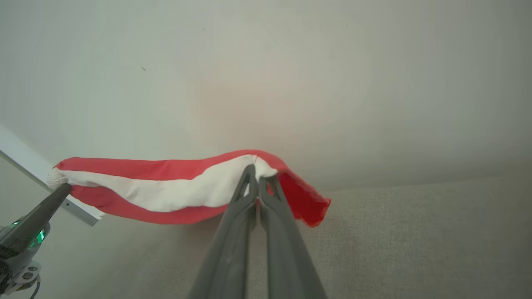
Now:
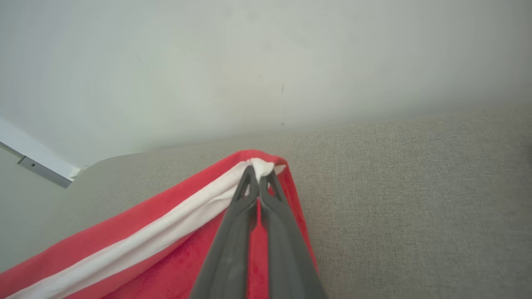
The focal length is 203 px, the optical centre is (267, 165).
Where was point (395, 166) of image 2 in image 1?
[397, 261]
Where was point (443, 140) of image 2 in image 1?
[454, 232]
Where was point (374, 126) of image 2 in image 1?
[379, 204]
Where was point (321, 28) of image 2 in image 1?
[326, 100]
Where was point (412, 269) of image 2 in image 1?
out of view
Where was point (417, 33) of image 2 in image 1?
[427, 107]
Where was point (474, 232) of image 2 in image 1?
out of view
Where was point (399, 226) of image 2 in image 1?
out of view
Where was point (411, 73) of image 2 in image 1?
[425, 144]
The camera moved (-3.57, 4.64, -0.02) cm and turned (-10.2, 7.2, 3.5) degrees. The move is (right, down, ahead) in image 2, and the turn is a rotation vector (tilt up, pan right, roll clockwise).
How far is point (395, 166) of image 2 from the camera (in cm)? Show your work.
In image 1: (397, 261)
Lens distortion: small
Corrected for the turn = (397, 261) rotated by (10.2, -7.2, -3.5) degrees = (361, 209)
Disparity in y = 209 - 166 = 43 px
Pixels from centre = 209 - 165 = 44 px
Depth = (focal length · move down - pixels from centre · move ahead) / disparity = (203 · 4.64 - 44 · (-0.02)) / 43 = (941.92 - (-0.88)) / 43 = 942.8 / 43 = 21.9 cm
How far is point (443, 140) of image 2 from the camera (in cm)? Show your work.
In image 1: (454, 232)
Lens distortion: too large to triangulate
Depth ≈ 21.9 cm
